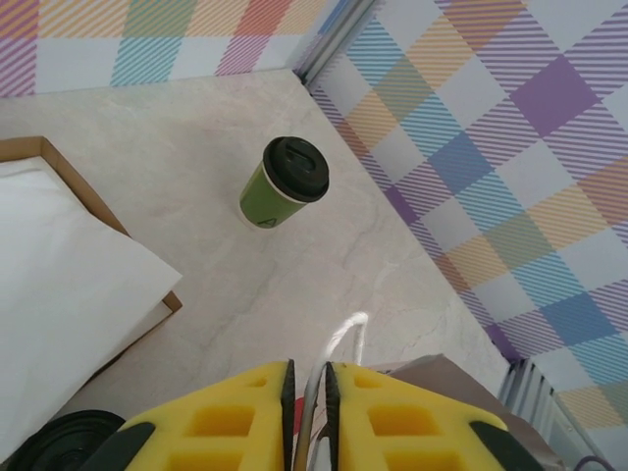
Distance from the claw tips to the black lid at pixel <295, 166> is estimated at 36.5 cm.
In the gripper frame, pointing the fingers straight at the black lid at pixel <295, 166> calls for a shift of 1.4 cm left and 4.8 cm down.
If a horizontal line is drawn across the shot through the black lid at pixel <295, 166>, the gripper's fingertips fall below it.
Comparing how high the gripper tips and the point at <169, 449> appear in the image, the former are higher.
